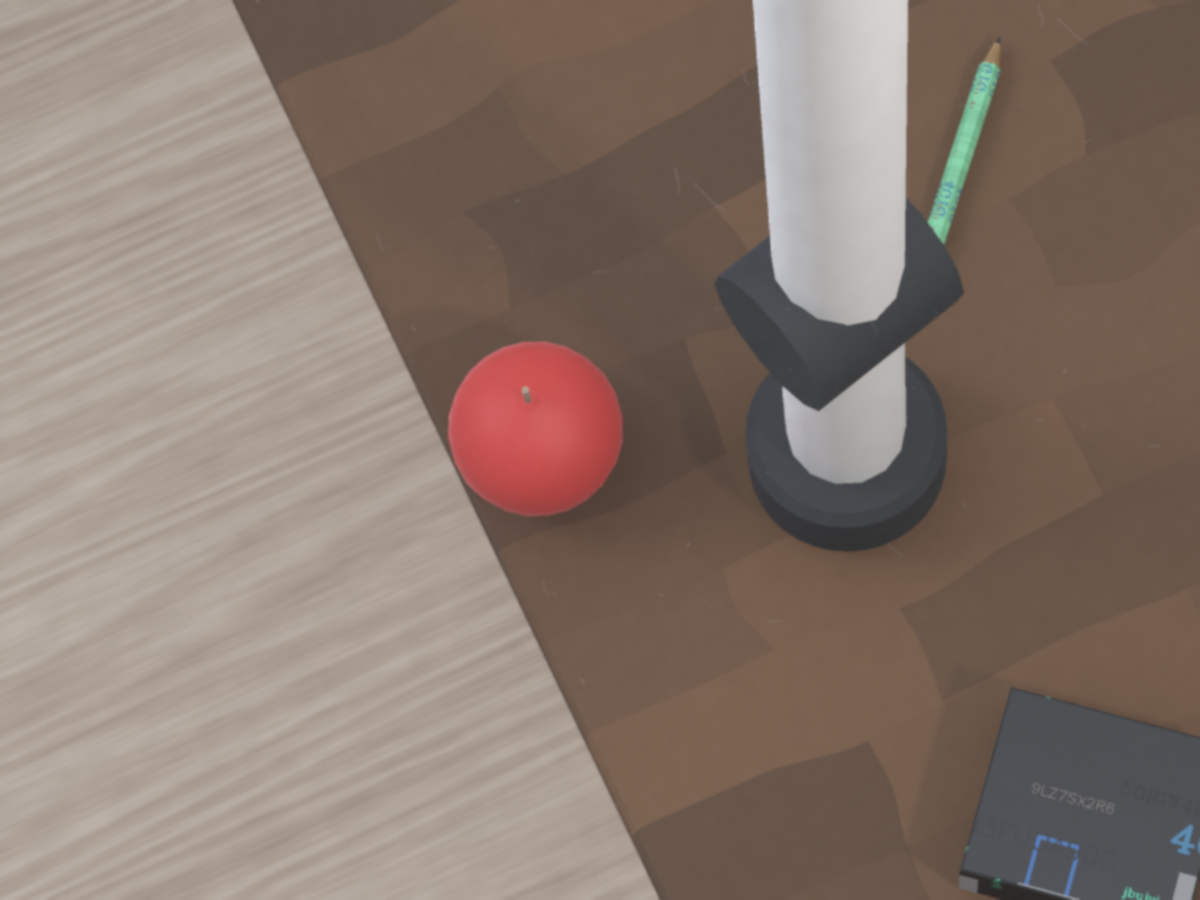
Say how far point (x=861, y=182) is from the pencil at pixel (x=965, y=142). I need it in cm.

About 32 centimeters.

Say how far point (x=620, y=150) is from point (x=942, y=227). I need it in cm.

About 13 centimeters.

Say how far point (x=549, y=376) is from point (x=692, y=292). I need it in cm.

About 9 centimeters.

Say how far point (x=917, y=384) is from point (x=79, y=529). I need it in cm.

About 86 centimeters.

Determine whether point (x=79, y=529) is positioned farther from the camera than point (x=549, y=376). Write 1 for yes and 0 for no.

1

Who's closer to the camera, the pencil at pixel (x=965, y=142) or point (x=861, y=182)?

Point (x=861, y=182).

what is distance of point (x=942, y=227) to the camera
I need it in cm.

About 143 centimeters.

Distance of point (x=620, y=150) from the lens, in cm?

About 146 centimeters.

